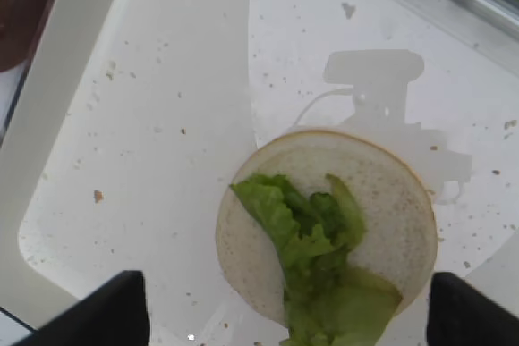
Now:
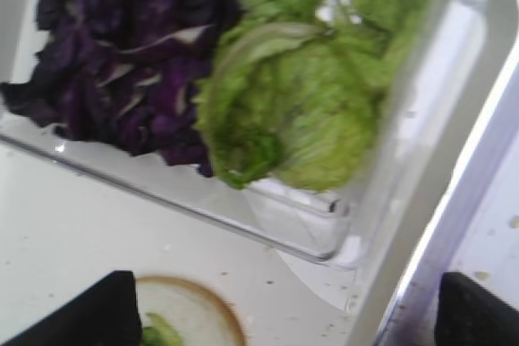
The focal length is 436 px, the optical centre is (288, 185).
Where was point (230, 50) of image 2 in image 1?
out of view
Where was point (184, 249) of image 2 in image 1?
[392, 103]
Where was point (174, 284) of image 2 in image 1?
[371, 145]
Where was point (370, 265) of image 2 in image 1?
out of view
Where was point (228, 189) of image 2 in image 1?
[488, 26]
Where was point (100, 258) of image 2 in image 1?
[268, 94]
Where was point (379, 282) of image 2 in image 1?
out of view
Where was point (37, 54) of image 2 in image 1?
out of view
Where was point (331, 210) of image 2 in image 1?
out of view
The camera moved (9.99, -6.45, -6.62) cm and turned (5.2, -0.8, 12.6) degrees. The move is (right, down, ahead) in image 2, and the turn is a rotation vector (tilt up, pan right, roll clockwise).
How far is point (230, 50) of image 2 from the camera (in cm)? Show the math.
Match in image 1: out of view, so can't triangulate
Estimated depth ≈ 19.9 cm
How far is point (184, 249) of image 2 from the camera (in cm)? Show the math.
Match in image 1: (392, 103)
Lens distortion: small
With the camera's turn undone = (392, 103) rotated by (-5.2, 0.8, -12.6) degrees = (381, 122)
Parallax in x = 381 − 184 = 197 px
Pixels from centre = 381 − 288 = 93 px
Depth = (focal length × move right − pixels from centre × move ahead) / parallax = (436 × 9.99 − 93 × (-6.62)) / 197 = (4355.64 − (-615.66)) / 197 = 4971.3 / 197 = 25.2 cm
